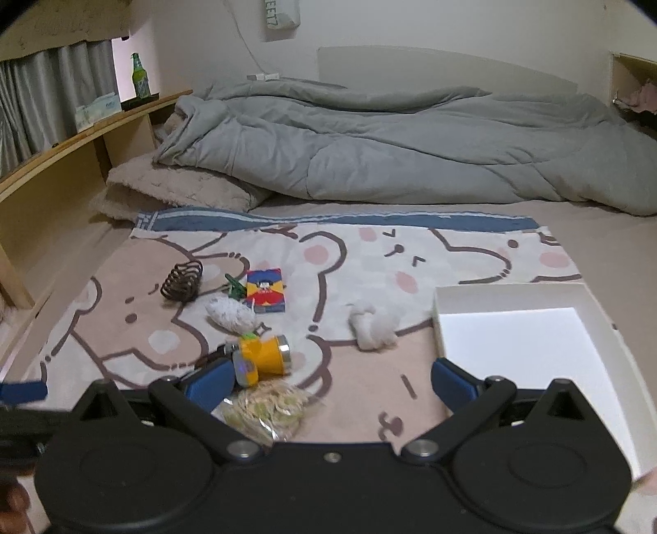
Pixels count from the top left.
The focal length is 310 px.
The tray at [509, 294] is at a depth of 40.0 cm.
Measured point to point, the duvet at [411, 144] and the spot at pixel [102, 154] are 111.5 cm apart.
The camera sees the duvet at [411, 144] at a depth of 70.7 cm.
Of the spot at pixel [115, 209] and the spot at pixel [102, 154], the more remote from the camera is the spot at pixel [102, 154].
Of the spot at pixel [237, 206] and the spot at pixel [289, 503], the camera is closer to the spot at pixel [289, 503].
